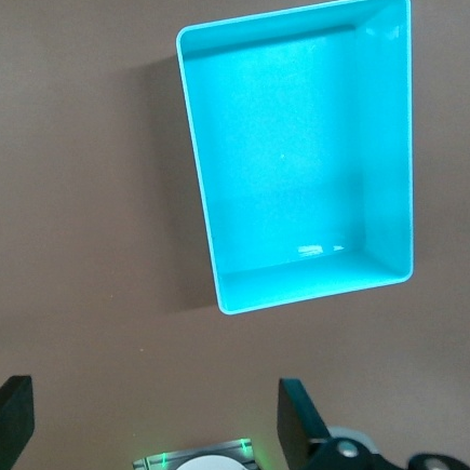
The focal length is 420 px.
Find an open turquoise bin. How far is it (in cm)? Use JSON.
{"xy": [304, 149], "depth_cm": 55.1}
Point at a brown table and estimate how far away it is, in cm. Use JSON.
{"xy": [1, 191], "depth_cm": 54.2}
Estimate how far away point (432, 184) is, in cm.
57.4
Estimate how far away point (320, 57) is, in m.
0.522
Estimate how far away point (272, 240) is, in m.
0.583
